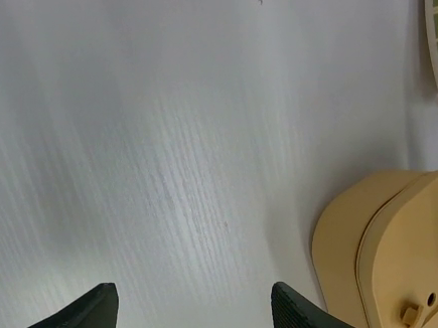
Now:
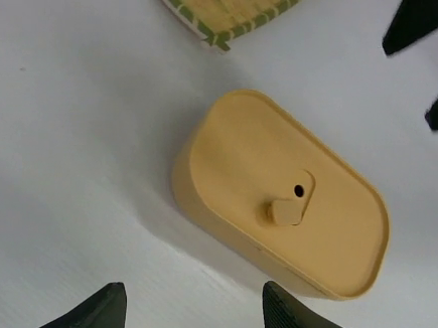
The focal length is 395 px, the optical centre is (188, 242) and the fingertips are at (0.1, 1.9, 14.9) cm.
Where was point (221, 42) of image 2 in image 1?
out of view
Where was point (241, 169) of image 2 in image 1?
[410, 255]
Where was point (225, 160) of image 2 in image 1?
[411, 240]
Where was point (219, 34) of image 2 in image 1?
out of view
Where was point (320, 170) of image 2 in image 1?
out of view
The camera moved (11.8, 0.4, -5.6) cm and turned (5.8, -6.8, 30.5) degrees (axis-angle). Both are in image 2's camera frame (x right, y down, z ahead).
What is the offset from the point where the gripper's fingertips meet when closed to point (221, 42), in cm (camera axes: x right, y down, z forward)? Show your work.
Match in image 1: out of view, so can't triangulate
Depth by eye ≈ 30.9 cm
Right of the camera ≈ 2.6 cm
Down from the camera ≈ -15.8 cm
From the fingertips = (right, down, depth) − fingertips = (2.6, -15.8, 30.9) − (0.1, 1.9, 14.9) = (2.5, -17.7, 16.0) cm
Is that point where the fingertips would close? no
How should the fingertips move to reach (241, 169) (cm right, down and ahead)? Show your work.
Match in image 1: (410, 255)
Lens distortion: small
With the camera's turn undone = (410, 255) rotated by (-5.8, 6.8, -30.5) degrees = (457, 160)
Disparity in x = 457 − 241 = 216 px
Pixels from centre = 457 − 188 = 269 px
Depth = (focal length × move right − pixels from centre × move ahead) / disparity = (395 × 11.8 − 269 × (-5.6)) / 216 = (4661 − (-1506.4)) / 216 = 6167.4 / 216 = 28.6 cm
Right of the camera = (x − centre x) × depth / focal length = (241 − 188) × 28.6 / 395 = 3.8 cm
Down from the camera = (y − centre y) × depth / focal length = (169 − 242) × 28.6 / 395 = -5.3 cm
From the fingertips = (right, down, depth) − fingertips = (3.8, -5.3, 28.6) − (0.1, 1.9, 14.9) = (3.7, -7.2, 13.7) cm
Is that point where the fingertips would close? no
